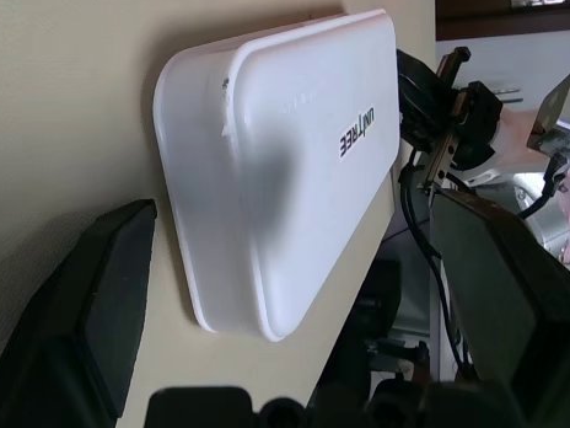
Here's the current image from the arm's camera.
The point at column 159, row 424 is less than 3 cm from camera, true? No.
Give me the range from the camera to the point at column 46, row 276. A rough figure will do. Roughly 10 cm.
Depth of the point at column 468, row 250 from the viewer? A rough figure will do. Roughly 10 cm.
